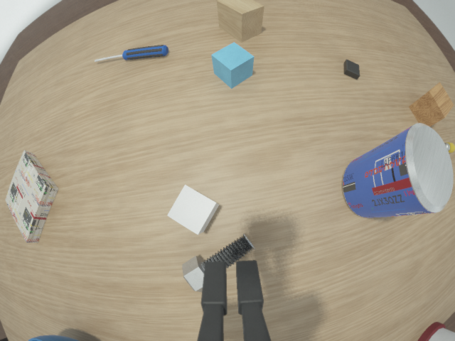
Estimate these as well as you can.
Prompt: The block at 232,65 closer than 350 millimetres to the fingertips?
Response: Yes

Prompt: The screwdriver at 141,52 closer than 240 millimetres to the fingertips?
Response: No

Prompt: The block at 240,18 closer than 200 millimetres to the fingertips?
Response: No

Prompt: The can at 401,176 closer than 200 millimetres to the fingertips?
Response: Yes

